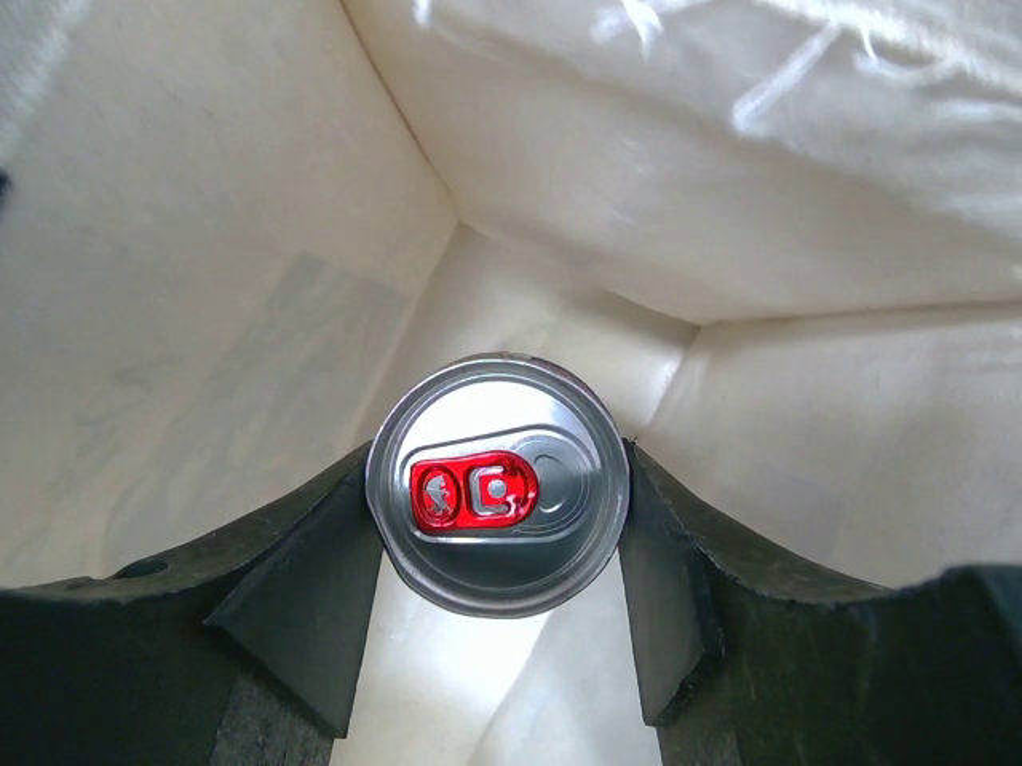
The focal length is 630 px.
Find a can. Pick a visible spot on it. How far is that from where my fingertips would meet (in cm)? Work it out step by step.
Where the fingertips would meet: at (500, 457), depth ≈ 14.9 cm
Can: at (499, 466), depth ≈ 12.2 cm
Forward = object depth - fingertip depth = 12.2 - 14.9 = -2.7 cm
Right of the fingertips ≈ 0.1 cm
Down from the fingertips ≈ -0.2 cm
Total distance = √(forward² + right² + down²) = √((-2.7)² + 0.1² + (-0.2)²) = 2.7 cm
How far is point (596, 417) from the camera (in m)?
0.124
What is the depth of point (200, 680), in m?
0.063
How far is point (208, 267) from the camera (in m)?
0.102
